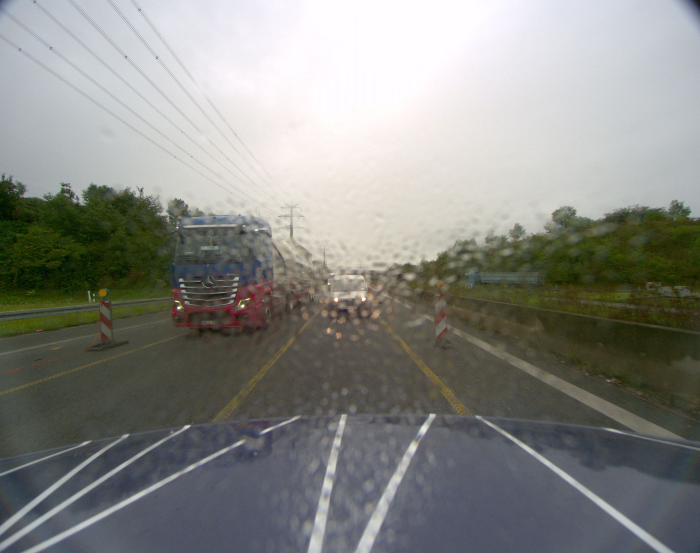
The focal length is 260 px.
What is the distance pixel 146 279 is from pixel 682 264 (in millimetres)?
79367

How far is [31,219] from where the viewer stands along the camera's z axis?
31.1 metres

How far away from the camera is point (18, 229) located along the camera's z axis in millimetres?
29573

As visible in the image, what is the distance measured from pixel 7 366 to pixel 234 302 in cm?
472

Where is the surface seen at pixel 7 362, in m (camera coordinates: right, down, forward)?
(-7.87, 1.98, 5.76)

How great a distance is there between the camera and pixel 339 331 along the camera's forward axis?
844 centimetres

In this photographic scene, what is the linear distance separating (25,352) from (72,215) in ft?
114

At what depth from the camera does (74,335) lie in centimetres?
873

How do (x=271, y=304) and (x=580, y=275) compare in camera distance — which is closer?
(x=271, y=304)

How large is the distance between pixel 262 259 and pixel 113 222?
3711 cm

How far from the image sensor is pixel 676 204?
61327mm

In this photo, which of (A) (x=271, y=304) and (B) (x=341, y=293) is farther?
(B) (x=341, y=293)

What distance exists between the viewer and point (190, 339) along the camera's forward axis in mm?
7755

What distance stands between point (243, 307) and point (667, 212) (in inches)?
3741

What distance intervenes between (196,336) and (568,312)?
10.1m

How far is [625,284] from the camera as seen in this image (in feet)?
145

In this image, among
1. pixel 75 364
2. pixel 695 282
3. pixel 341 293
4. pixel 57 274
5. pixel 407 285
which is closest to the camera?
pixel 75 364

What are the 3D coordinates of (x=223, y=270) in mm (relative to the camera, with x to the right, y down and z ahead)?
(-3569, -154, 7266)

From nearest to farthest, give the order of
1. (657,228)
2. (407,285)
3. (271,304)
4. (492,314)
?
(492,314)
(271,304)
(407,285)
(657,228)

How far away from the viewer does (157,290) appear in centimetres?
3218

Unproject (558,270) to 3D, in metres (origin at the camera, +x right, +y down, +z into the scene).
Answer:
(39.53, -1.11, 50.83)

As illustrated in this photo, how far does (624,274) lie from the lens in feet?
148
